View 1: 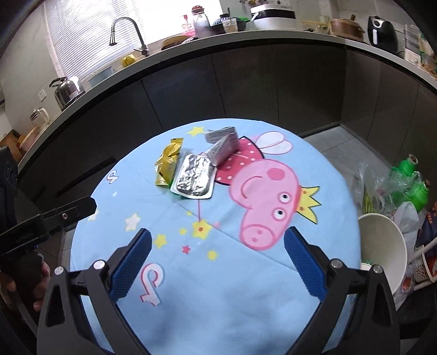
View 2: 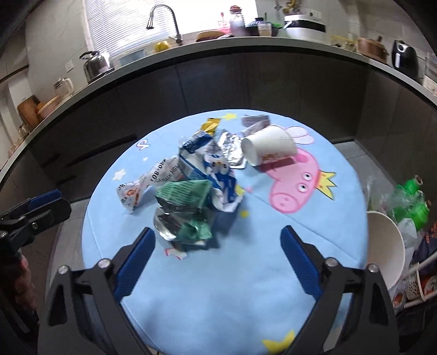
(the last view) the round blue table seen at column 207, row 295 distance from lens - 16.2 centimetres
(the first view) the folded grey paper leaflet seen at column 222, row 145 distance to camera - 28.8 centimetres
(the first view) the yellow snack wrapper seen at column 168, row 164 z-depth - 29.7 centimetres
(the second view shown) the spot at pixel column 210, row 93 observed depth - 78.7 centimetres
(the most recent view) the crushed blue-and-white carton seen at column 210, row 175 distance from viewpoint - 19.7 centimetres
